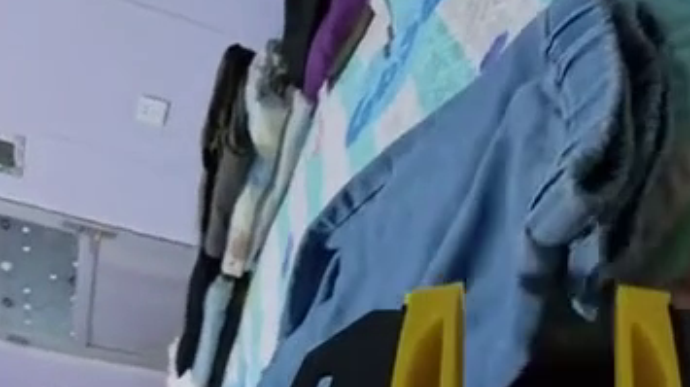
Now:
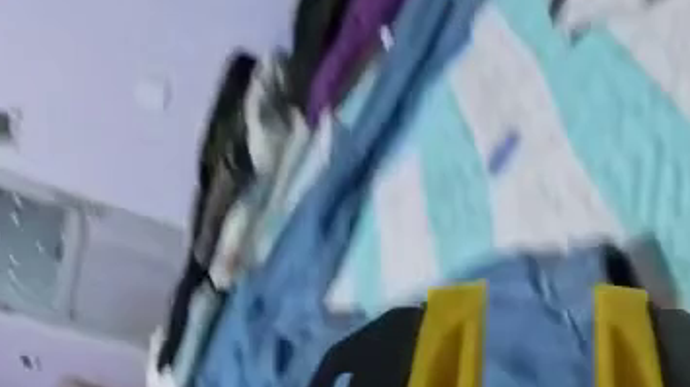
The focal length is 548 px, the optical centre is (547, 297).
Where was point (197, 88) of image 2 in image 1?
[197, 102]
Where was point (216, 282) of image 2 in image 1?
[228, 271]
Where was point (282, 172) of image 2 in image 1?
[285, 151]
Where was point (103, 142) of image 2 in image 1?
[109, 165]
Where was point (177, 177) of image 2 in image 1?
[183, 187]
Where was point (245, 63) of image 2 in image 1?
[242, 54]
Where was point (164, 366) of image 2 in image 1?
[183, 370]
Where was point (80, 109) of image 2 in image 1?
[84, 133]
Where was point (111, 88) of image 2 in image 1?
[113, 109]
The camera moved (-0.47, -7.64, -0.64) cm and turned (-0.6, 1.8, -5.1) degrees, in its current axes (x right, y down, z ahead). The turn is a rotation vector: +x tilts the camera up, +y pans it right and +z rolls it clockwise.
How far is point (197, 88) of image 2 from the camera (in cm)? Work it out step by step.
Match in image 1: (197, 102)
Lens distortion: too large to triangulate
Estimated depth ~ 138.9 cm
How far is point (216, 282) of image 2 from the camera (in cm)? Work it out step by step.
Match in image 1: (228, 271)
Lens distortion: too large to triangulate
Estimated depth ~ 82.7 cm
